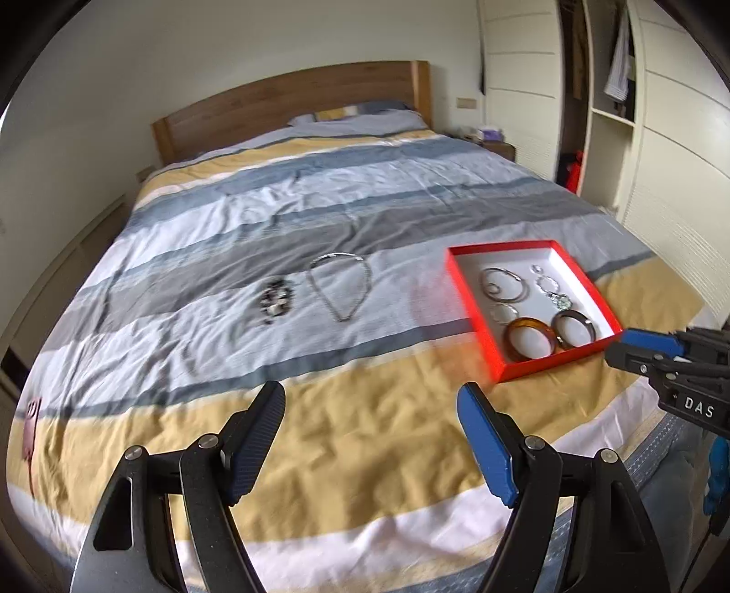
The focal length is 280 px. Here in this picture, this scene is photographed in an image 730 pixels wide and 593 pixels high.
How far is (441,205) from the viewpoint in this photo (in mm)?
594

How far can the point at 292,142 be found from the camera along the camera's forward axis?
1.196 m

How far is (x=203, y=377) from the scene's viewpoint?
1.012 ft

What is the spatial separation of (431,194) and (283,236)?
14.56 inches

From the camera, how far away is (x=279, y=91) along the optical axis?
4.163 feet

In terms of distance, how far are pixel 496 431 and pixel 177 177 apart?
5.263 feet

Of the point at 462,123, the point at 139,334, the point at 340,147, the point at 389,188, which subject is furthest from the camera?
the point at 462,123

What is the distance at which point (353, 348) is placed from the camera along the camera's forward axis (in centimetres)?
32.8

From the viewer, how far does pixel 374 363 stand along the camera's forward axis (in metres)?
0.309

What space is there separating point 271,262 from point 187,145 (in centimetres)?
163.8

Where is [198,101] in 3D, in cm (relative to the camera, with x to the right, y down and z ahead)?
(-109.1, -132.2, 113.9)

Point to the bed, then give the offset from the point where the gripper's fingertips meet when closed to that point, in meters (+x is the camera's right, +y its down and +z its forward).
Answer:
(320, 205), offset (-0.127, -0.294, 0.523)

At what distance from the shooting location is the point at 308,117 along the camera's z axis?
1.384 m

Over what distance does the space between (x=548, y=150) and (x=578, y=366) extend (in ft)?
5.346

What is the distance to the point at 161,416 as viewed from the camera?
0.263 m

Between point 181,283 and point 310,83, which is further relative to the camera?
point 310,83

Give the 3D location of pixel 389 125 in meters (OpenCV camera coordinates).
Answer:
(0.103, -1.041, 1.329)

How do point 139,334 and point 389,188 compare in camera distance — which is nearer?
point 139,334
